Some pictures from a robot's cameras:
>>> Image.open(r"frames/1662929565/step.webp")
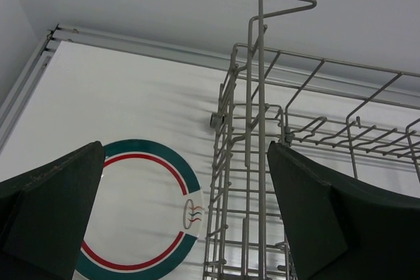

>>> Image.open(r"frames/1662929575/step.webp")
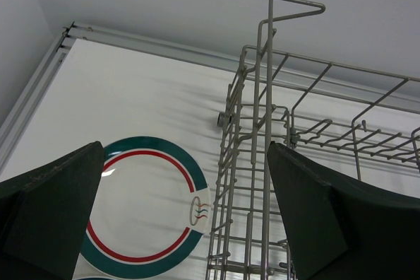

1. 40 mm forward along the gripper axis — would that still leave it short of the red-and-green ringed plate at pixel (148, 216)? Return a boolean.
true
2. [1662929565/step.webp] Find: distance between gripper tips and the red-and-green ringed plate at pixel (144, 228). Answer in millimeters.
279 mm
